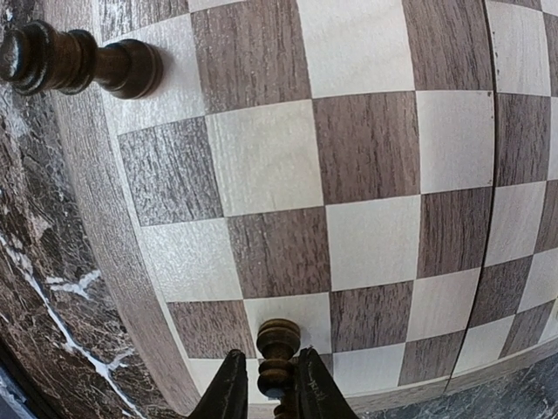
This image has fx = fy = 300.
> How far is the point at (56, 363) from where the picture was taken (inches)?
6.6 in
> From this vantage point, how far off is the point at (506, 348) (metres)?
0.105 m
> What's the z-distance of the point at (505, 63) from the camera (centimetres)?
6.6 cm
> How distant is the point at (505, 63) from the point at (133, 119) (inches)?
4.6 in
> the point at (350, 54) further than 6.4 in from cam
nope
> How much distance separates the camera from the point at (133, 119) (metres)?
0.081 m
